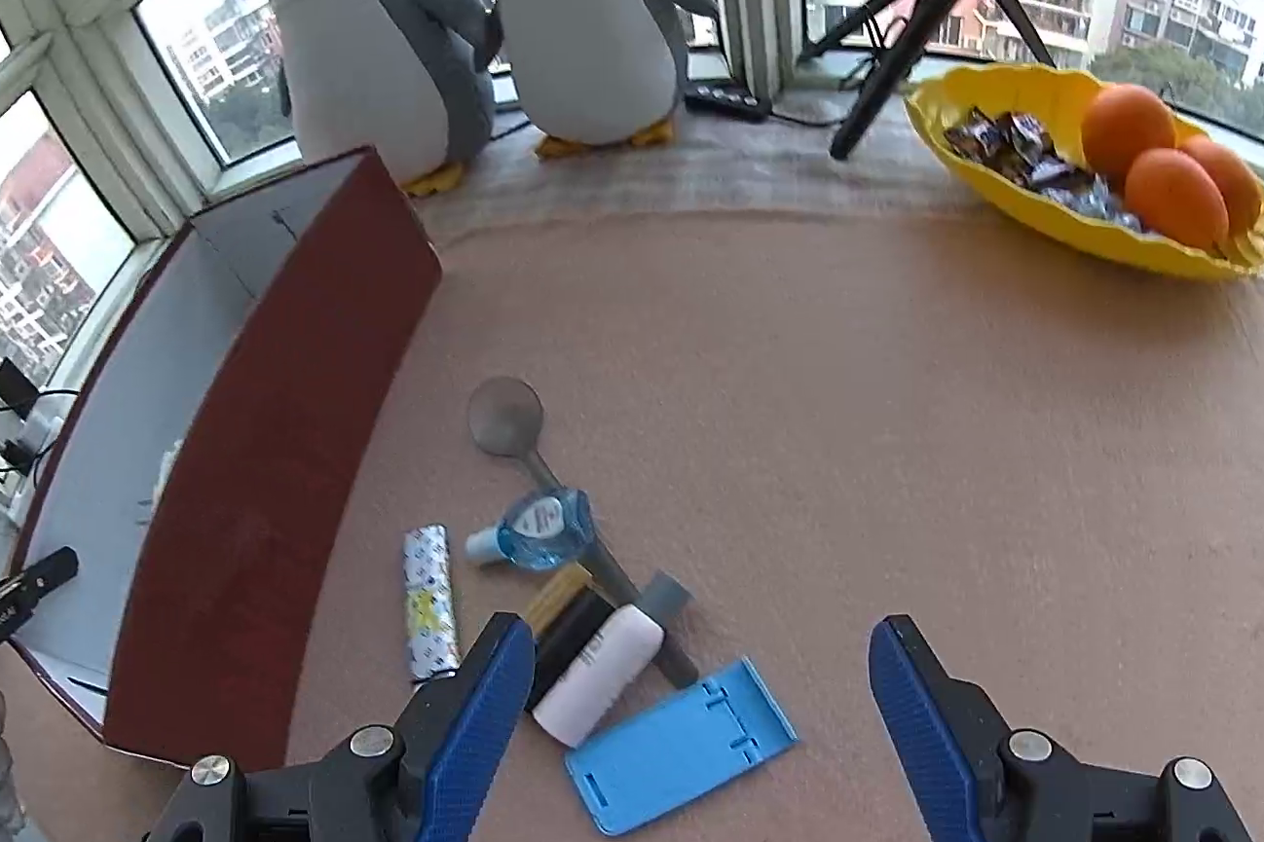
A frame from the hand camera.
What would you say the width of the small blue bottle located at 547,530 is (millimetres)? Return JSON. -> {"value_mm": 29}
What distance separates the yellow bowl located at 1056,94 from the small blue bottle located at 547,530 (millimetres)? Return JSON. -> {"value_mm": 451}
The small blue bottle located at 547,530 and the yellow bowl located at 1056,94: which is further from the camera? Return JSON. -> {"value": "yellow bowl"}
